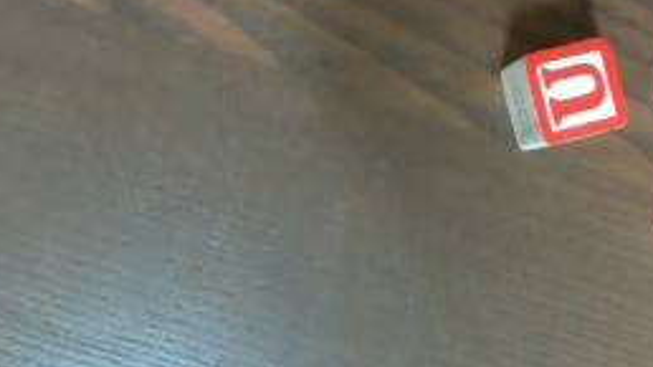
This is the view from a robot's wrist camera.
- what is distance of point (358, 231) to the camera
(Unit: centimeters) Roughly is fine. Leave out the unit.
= 29
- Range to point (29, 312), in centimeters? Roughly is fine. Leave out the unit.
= 28
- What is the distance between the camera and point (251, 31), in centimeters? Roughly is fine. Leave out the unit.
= 29
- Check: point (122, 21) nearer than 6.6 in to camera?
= No
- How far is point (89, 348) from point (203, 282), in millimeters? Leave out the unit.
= 43
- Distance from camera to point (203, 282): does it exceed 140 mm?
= Yes
